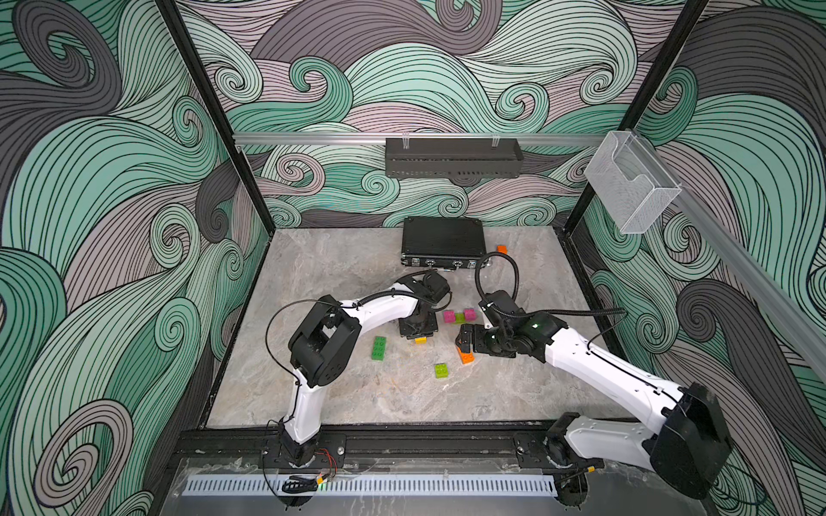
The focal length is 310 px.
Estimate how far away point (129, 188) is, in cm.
63.6
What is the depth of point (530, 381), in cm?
86.2
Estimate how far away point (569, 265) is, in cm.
113.4
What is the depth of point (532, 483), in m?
0.711
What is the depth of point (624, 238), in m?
0.970
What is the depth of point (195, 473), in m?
0.719
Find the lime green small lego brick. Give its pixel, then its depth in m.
(441, 370), 0.863 m
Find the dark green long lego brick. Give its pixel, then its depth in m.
(380, 345), 0.910 m
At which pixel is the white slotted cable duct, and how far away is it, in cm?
(451, 484), 71.1 cm
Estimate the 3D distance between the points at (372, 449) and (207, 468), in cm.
38.2
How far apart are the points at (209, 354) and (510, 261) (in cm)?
86.7
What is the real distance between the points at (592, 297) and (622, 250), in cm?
19.5
